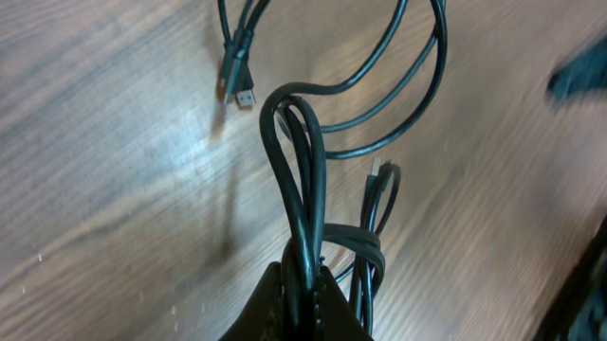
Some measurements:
Distance of the point at [200, 86] from the lens?
Options: 130 mm | 40 mm | 236 mm | 72 mm
236 mm
What's the distance to the point at [307, 30] from the camera position?
Options: 1799 mm | 961 mm | 274 mm | 513 mm
274 mm
ok so the point at [477, 49] and the point at [100, 51], which one is further away from the camera in this shot
Options: the point at [477, 49] | the point at [100, 51]
the point at [477, 49]
depth of the point at [550, 103]
Options: 386 mm | 743 mm
386 mm
What's the 3D distance the point at [307, 30] to the point at [550, 103]?
Options: 228 mm | 480 mm | 330 mm
330 mm
